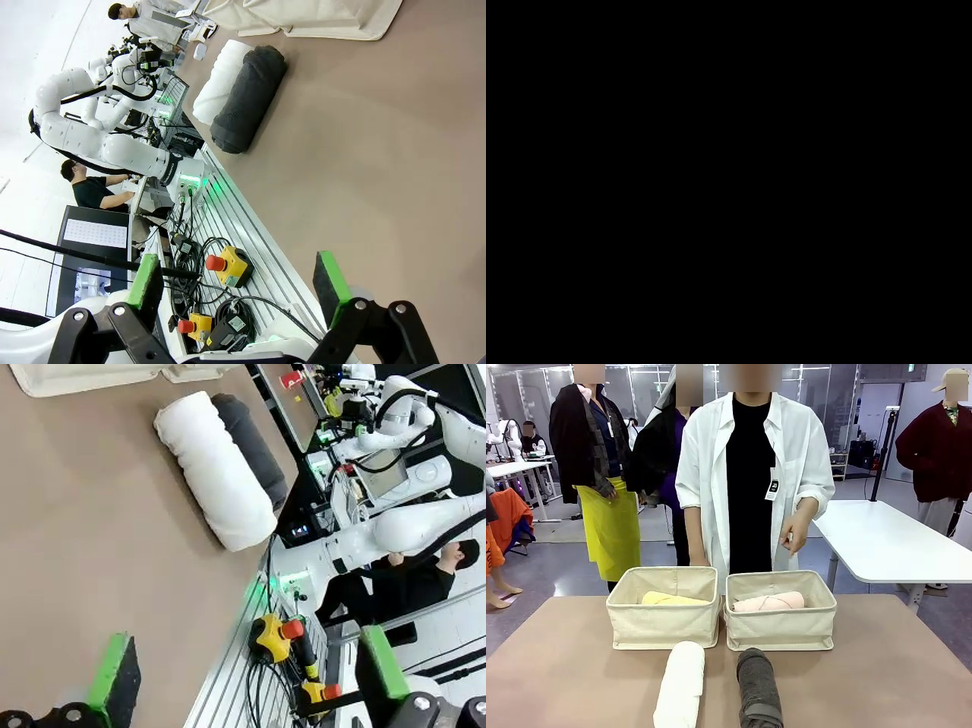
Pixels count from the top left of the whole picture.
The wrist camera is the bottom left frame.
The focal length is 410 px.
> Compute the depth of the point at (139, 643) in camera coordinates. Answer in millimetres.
342 millimetres
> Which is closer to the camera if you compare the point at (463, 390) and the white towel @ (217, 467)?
the white towel @ (217, 467)
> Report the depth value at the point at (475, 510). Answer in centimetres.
86.6 centimetres
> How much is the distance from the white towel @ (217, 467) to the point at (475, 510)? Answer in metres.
0.696 metres
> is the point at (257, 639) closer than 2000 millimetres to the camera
yes
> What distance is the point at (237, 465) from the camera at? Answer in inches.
19.9 inches
